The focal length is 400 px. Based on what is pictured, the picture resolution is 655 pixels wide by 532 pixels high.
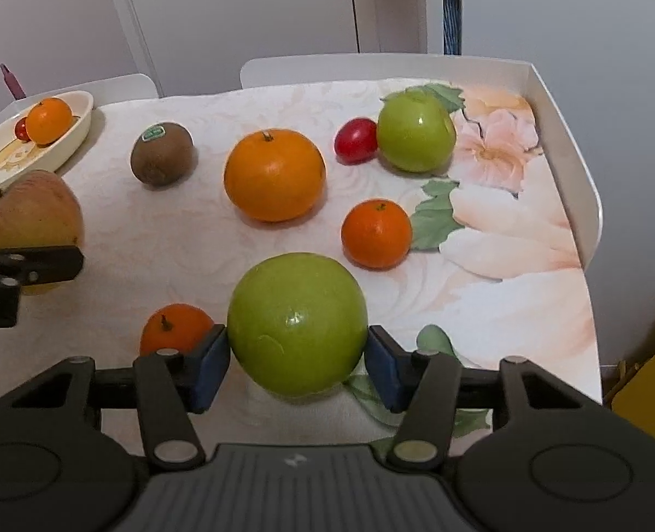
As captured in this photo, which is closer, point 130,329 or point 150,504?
point 150,504

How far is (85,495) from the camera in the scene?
0.139 feet

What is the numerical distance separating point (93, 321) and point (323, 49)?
1.183 meters

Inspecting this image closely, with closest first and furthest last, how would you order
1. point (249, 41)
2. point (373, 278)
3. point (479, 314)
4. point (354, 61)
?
1. point (479, 314)
2. point (373, 278)
3. point (354, 61)
4. point (249, 41)

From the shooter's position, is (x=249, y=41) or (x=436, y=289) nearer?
(x=436, y=289)

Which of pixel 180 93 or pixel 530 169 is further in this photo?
pixel 180 93

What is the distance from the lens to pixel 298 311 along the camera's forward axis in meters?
0.122

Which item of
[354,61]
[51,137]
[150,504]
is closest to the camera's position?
[150,504]

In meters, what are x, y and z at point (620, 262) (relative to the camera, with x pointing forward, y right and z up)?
(0.549, 0.489, -0.005)

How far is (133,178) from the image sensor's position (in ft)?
0.982

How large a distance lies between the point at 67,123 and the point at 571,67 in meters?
0.558

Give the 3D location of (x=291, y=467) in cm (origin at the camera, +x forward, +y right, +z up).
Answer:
(5.5, -0.5, -3.0)

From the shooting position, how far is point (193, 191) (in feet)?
0.910

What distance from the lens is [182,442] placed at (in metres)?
0.061

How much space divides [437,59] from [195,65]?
1216mm

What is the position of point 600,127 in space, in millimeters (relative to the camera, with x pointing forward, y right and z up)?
(390, 334, 157)

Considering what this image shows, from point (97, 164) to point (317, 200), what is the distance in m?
0.222

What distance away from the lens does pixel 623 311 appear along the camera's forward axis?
25.08 inches

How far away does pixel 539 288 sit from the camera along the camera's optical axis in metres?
0.191

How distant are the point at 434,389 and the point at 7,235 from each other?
196mm

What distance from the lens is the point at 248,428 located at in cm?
16.5

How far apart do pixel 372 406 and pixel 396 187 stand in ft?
0.477

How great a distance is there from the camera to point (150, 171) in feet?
0.878
